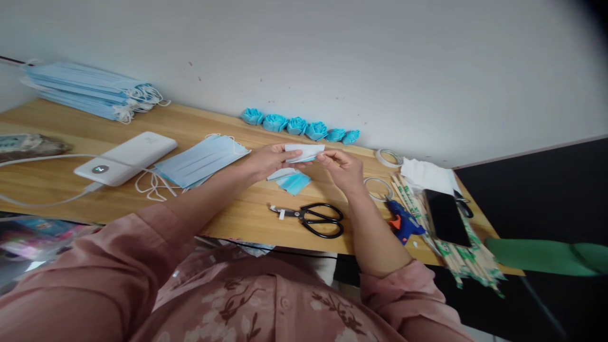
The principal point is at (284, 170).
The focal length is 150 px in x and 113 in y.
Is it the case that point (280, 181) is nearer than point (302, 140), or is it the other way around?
point (280, 181)

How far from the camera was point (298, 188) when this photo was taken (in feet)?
1.072

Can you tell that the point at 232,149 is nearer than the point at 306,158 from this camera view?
No

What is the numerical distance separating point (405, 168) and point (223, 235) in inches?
21.89

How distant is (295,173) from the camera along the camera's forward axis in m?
0.362

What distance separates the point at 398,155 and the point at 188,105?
680mm

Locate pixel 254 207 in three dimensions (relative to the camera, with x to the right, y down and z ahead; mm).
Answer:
(-58, 96, 292)

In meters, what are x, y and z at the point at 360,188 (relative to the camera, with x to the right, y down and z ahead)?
(0.135, 0.043, 0.263)

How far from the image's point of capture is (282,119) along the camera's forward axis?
0.431 m

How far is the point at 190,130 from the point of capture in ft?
1.206

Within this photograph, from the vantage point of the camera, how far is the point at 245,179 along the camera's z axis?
0.244m

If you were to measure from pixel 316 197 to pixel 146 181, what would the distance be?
0.336 meters

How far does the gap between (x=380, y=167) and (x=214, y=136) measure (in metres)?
0.484

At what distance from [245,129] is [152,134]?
205mm

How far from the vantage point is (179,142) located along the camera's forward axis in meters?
0.338

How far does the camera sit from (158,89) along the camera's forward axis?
0.402 m

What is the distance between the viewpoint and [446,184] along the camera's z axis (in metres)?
0.454

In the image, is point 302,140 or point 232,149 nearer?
point 232,149

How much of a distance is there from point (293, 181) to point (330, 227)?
0.147 meters

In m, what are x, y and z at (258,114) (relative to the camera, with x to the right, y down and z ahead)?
(-0.071, -0.206, 0.411)

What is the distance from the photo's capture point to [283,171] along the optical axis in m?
0.362
